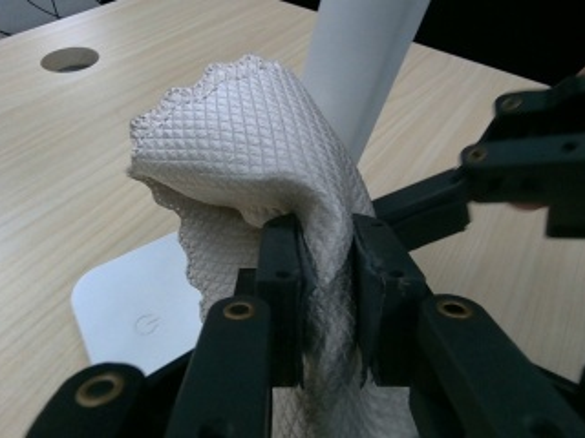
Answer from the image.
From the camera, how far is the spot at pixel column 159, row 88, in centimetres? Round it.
34 centimeters
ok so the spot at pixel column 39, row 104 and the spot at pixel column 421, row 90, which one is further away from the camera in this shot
the spot at pixel column 421, row 90
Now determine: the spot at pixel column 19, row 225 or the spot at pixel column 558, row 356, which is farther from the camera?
the spot at pixel column 19, row 225
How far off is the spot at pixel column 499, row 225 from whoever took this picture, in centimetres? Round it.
25 centimeters
